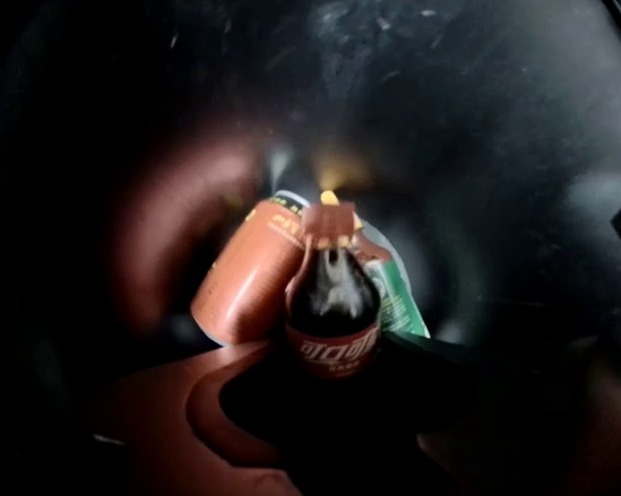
Q: distance between the spot at (258,255) and the spot at (327,260)? Give it in inches. Roughly is fine. Digits only. Answer: 2
How far into the scene is the spot at (272,259), counting from the camera? Give it in inches. Roughly is fine. Digits only. Answer: 4
From the spot at (315,288), how far is the spot at (266,254)? Give it in inches. Roughly is fine. Digits only. Answer: 2
